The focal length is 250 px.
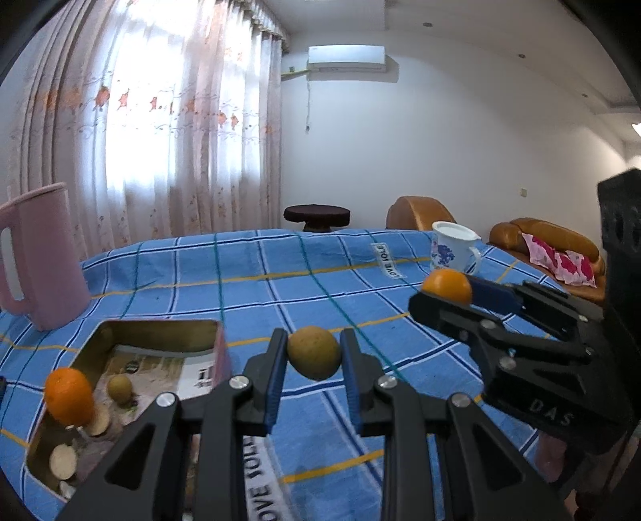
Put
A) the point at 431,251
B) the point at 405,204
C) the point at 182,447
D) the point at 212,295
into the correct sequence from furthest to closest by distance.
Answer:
1. the point at 405,204
2. the point at 431,251
3. the point at 212,295
4. the point at 182,447

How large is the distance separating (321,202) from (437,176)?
128.8cm

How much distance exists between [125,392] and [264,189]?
7.385ft

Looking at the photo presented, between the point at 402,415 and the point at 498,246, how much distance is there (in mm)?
2717

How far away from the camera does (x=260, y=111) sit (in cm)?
183.4

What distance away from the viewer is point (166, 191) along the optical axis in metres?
1.10

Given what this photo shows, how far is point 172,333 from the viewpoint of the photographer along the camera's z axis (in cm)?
21.1

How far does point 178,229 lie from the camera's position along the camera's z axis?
1.26 m

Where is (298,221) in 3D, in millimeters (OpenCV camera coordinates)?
(-135, -463, 2099)

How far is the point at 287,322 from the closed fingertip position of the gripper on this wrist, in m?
0.17

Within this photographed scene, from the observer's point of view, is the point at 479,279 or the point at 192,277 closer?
the point at 479,279

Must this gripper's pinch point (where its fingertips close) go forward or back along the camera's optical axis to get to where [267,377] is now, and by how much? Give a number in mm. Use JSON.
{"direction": "back", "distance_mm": 48}

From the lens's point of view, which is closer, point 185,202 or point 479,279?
point 479,279

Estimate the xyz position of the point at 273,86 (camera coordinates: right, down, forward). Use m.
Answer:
(-0.406, -1.873, 1.892)

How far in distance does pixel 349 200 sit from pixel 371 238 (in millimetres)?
2126

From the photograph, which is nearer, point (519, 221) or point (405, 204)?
point (405, 204)

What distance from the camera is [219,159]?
1496 mm

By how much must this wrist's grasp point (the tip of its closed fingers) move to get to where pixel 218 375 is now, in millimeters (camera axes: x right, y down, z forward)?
(-70, 40, 30)

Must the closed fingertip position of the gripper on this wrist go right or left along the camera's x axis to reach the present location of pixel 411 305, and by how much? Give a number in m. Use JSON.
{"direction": "right", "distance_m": 0.055}

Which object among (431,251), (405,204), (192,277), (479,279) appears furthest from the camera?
(405,204)

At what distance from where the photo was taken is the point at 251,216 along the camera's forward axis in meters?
2.09

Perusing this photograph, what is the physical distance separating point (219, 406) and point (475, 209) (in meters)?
2.87

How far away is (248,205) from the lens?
203.8 centimetres

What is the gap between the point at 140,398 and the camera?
0.16 meters

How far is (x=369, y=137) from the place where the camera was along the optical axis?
7.161ft

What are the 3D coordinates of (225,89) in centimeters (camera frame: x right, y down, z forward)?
(-63.6, -132.7, 130.6)

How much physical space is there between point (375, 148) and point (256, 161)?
1.20 metres
